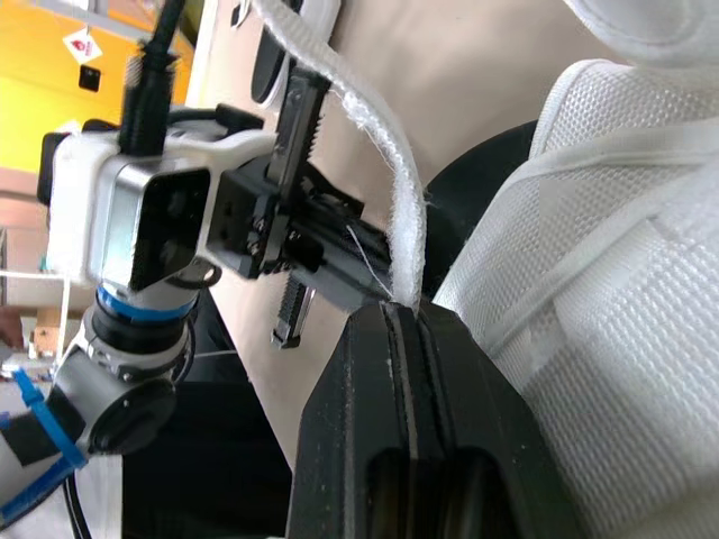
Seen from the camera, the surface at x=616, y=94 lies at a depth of 3.9 in.
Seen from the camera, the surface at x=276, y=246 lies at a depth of 6.7 in.
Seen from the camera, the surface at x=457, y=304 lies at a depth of 4.4 in.
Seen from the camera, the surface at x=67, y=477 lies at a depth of 11.2 in.
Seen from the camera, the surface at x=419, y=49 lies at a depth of 8.8 in.
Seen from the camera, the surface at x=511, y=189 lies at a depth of 4.3 in.
